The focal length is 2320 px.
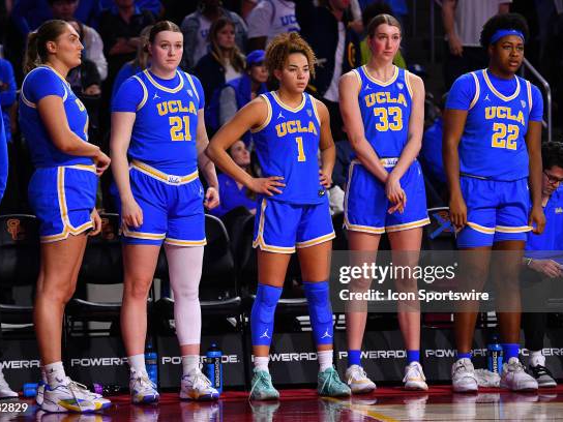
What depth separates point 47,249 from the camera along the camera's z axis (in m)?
11.8

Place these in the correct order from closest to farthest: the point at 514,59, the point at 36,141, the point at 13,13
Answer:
the point at 36,141
the point at 514,59
the point at 13,13

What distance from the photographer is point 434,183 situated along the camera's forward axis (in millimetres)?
19350

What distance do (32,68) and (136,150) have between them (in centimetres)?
81

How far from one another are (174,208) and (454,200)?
1941 mm

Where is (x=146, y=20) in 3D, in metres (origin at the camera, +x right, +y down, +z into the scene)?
(-1.19, -1.68, 20.37)

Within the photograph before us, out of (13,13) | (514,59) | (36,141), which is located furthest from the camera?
(13,13)

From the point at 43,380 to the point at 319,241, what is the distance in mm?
1922

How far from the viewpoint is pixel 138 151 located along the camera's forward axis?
12692 millimetres

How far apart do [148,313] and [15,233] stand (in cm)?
101

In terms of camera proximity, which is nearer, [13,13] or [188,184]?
[188,184]

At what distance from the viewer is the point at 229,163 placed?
13.1 metres

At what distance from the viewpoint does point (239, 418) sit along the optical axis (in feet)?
36.5

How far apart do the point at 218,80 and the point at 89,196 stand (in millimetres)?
7780

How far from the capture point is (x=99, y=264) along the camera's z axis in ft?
48.5

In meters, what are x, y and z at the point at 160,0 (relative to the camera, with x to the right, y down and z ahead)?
(-1.19, -2.07, 22.81)

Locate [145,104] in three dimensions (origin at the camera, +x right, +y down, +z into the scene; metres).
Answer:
(-0.74, -0.58, 12.64)

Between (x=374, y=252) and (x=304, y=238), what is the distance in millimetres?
739

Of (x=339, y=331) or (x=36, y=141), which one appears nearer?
(x=36, y=141)

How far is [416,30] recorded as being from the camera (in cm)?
2499

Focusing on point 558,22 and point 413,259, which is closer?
point 413,259

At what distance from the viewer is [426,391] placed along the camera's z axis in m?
13.7

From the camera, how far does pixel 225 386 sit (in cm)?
1439
